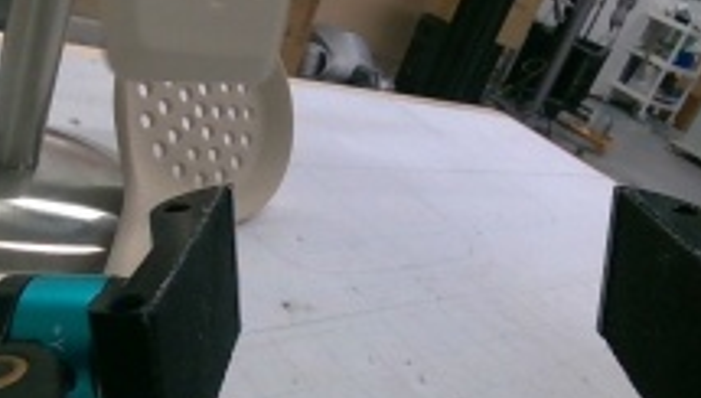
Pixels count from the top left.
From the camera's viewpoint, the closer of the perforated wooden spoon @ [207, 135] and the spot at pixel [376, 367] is the spot at pixel [376, 367].
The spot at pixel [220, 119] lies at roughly 33 cm from the camera.
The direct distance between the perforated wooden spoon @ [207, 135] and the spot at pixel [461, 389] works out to 16 cm.
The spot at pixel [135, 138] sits 28 cm from the camera.
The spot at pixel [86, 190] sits 28 cm from the camera.
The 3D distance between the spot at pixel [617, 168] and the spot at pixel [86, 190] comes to 361 cm.
